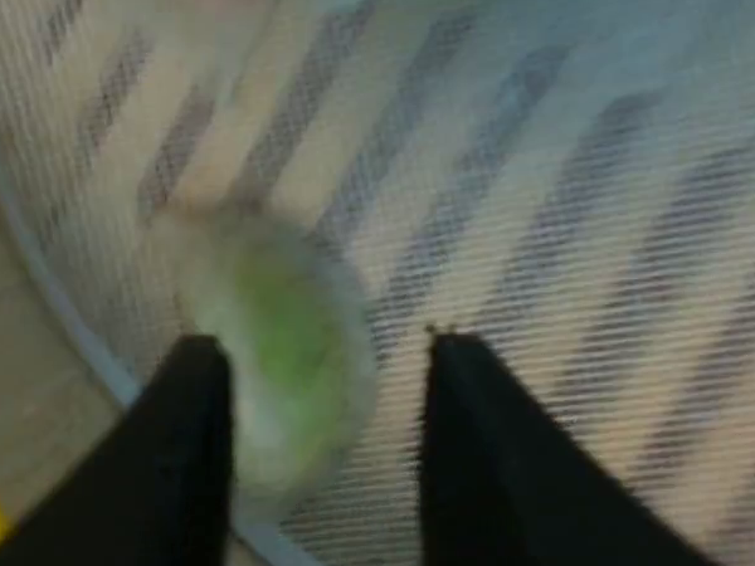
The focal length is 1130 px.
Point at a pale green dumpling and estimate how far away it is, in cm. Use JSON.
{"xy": [271, 294], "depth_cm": 16.9}
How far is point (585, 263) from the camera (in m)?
0.16
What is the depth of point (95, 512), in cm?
8.1
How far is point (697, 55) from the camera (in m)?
0.15
